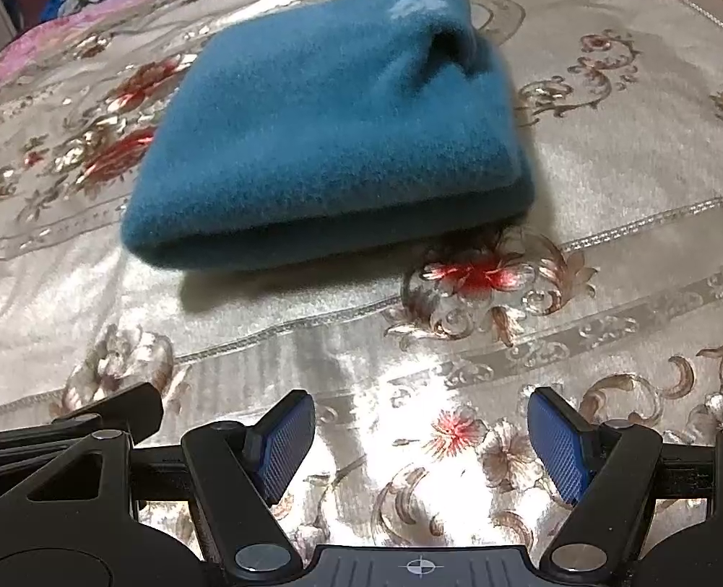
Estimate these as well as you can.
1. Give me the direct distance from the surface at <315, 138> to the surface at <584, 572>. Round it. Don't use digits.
nine inches
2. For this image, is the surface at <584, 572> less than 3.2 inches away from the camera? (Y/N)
Y
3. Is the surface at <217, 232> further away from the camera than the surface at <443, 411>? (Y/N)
Y
